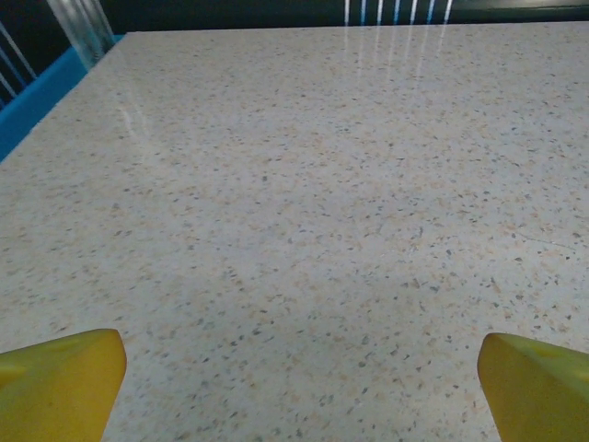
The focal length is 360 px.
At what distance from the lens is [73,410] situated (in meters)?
0.074

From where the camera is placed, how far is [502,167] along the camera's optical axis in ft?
0.784

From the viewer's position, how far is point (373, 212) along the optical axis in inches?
8.79

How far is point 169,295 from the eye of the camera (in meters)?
0.197

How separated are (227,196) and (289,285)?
0.269 ft

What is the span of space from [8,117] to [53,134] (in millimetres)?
101

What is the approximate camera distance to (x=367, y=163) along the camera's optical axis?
252 millimetres

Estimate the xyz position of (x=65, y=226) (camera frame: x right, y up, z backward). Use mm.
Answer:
(-153, -4, -237)

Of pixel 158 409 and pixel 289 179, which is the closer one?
pixel 158 409

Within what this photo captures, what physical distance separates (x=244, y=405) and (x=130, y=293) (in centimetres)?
9.2

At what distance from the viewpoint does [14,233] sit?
237 millimetres

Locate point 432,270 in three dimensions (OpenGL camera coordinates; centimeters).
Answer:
(7.5, -2.7, -19.4)

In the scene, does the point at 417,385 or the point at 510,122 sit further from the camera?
the point at 510,122

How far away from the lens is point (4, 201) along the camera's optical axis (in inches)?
10.20

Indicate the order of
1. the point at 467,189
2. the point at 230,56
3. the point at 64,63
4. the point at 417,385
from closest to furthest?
1. the point at 417,385
2. the point at 467,189
3. the point at 230,56
4. the point at 64,63

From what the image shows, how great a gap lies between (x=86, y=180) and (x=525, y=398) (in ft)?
0.944

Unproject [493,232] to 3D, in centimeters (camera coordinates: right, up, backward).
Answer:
(11.5, -0.7, -20.6)

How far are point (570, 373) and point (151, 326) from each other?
17.6 cm

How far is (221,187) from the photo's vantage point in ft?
0.817

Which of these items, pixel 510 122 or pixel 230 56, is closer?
pixel 510 122

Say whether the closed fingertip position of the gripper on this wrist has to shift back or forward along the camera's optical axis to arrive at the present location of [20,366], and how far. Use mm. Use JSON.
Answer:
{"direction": "back", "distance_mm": 23}

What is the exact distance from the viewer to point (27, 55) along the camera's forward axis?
384mm

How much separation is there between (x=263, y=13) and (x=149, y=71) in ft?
0.514

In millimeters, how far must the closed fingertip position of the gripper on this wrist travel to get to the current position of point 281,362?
83

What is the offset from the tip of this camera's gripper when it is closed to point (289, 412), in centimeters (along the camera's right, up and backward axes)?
(-0.3, -4.9, -6.2)

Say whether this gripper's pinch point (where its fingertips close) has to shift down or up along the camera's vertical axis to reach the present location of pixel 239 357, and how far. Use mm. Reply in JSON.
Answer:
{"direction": "down", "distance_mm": 32}

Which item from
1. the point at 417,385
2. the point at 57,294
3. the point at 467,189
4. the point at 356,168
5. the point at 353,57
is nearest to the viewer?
the point at 417,385
